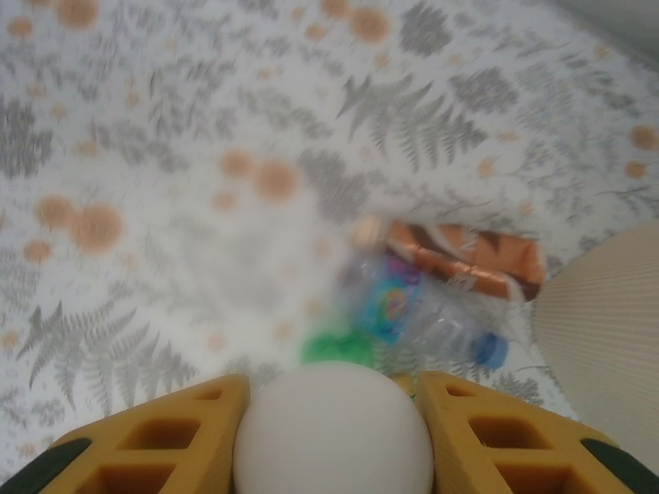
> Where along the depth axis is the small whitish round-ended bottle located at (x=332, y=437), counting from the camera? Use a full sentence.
From the viewpoint of this photo, the small whitish round-ended bottle located at (x=332, y=437) is 7.4 cm away.
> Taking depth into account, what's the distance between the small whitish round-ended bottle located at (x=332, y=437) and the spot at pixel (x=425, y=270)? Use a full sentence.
The 3D distance between the small whitish round-ended bottle located at (x=332, y=437) and the spot at pixel (x=425, y=270) comes to 30.0 cm.
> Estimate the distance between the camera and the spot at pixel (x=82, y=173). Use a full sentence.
The image puts the spot at pixel (x=82, y=173) at a depth of 38.2 cm.
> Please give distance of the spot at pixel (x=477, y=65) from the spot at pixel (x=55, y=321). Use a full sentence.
The spot at pixel (x=477, y=65) and the spot at pixel (x=55, y=321) sit about 48.7 cm from each other.
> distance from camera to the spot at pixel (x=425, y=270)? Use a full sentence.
The spot at pixel (x=425, y=270) appears at a camera distance of 36.2 cm.
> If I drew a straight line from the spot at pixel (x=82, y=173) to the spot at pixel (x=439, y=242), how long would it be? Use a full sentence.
A straight line from the spot at pixel (x=82, y=173) to the spot at pixel (x=439, y=242) would be 33.7 cm long.
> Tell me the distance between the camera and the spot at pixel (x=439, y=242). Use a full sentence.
The distance from the camera to the spot at pixel (x=439, y=242) is 35.1 cm.
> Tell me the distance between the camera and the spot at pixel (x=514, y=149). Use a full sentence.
From the viewpoint of this photo, the spot at pixel (x=514, y=149) is 42.1 cm away.
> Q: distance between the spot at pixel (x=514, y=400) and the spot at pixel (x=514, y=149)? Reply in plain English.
Straight-line distance, the spot at pixel (x=514, y=400) to the spot at pixel (x=514, y=149): 40.0 cm.
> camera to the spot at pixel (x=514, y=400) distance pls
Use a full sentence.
Seen from the camera, the spot at pixel (x=514, y=400) lies at a depth of 7.6 cm.
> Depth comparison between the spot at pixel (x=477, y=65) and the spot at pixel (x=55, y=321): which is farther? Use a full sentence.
Of the two, the spot at pixel (x=477, y=65) and the spot at pixel (x=55, y=321), the farther is the spot at pixel (x=477, y=65).
